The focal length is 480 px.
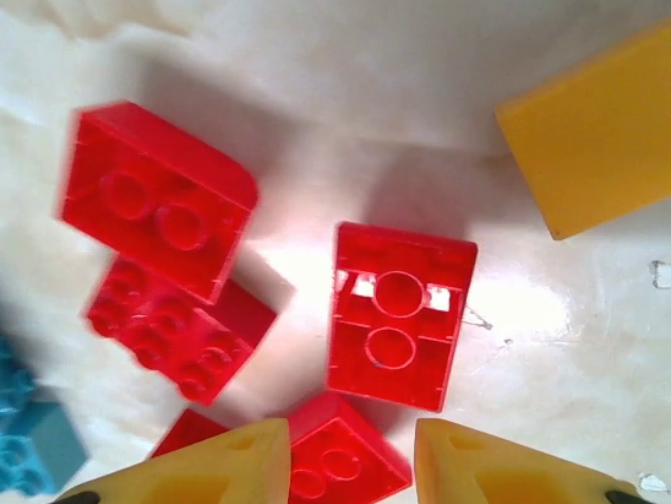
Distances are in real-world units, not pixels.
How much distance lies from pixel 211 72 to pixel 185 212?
3.7 cm

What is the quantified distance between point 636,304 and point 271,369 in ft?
0.366

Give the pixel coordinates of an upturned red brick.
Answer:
[397, 316]

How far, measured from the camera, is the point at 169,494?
70 millimetres

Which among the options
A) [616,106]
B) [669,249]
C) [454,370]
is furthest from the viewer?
[454,370]

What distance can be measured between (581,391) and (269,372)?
0.098 m

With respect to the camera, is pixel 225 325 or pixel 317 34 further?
pixel 225 325

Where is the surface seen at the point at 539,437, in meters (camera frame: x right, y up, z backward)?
(0.064, -0.058, -0.148)

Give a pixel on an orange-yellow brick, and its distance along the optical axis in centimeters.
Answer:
(625, 126), 9.3 centimeters

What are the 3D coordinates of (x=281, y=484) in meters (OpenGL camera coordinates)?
(-0.009, -0.041, -0.083)

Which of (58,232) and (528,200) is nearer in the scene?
(528,200)

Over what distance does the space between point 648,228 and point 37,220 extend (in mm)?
181

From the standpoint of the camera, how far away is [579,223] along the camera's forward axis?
10.3 cm

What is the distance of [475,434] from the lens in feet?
0.264

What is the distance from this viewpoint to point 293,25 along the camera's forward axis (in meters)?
0.116

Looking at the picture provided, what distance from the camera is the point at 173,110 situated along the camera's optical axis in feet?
0.437

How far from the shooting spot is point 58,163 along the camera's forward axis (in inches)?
5.90

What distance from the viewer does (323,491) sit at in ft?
0.491

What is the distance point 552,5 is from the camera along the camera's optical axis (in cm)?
10.1
